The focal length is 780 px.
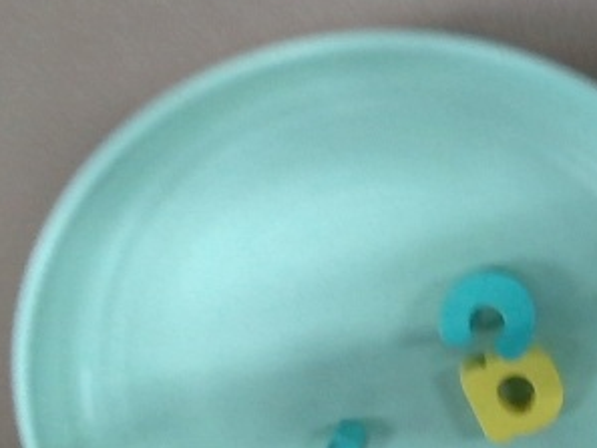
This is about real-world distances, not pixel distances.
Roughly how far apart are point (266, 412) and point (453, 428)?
0.052 metres

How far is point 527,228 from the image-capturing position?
191mm

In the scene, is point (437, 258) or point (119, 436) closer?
point (437, 258)

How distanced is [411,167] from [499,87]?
0.105 ft

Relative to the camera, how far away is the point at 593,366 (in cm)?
19.7

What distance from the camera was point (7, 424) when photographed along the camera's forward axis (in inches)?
9.73

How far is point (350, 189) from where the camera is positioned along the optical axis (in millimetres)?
199

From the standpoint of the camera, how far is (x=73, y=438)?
0.218 m

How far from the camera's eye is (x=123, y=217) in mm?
203

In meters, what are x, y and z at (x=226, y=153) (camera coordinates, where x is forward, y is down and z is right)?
(0.197, -0.017, -0.017)

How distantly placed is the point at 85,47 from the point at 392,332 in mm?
109

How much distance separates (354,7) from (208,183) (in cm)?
5.7

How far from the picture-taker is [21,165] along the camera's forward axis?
22.3 centimetres

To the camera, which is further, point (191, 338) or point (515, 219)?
point (191, 338)

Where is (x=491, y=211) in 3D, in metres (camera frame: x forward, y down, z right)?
(0.192, -0.003, 0.049)

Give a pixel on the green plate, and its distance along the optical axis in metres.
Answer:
(278,244), 0.207 metres

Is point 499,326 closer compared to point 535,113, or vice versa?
point 535,113

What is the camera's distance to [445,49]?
0.168 meters
